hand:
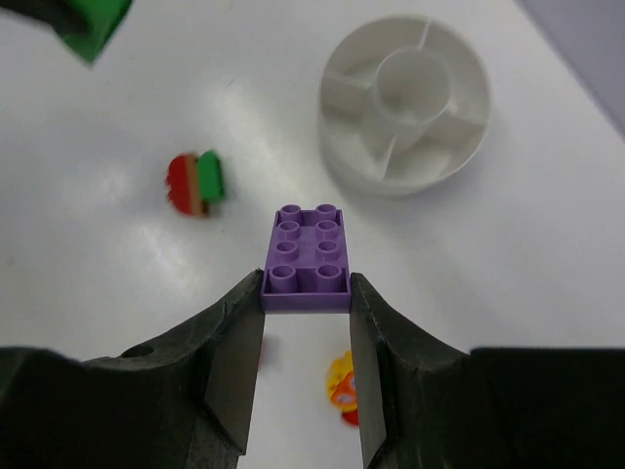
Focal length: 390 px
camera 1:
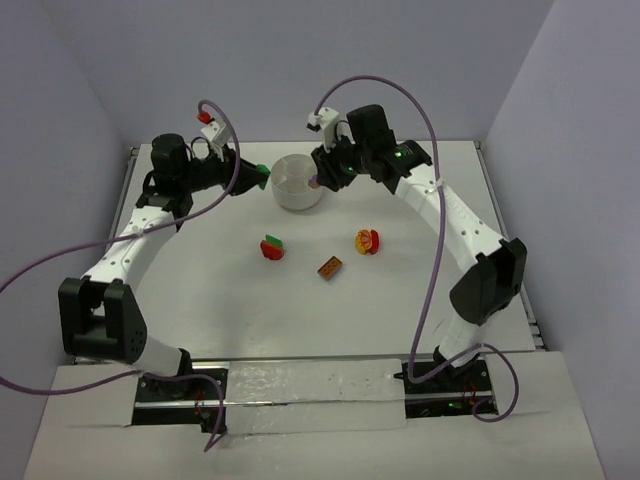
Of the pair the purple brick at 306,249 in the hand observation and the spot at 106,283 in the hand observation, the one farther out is the spot at 106,283 in the hand observation.
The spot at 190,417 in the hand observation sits 2.6 inches from the camera.
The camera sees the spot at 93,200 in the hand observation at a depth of 15.9 inches.
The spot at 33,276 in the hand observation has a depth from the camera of 15.7 inches.
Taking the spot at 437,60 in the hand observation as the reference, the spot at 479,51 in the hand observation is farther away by 4.9 inches.
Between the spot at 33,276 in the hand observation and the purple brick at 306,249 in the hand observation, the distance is 15.2 inches.
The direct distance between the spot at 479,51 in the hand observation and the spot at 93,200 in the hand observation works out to 17.8 inches.
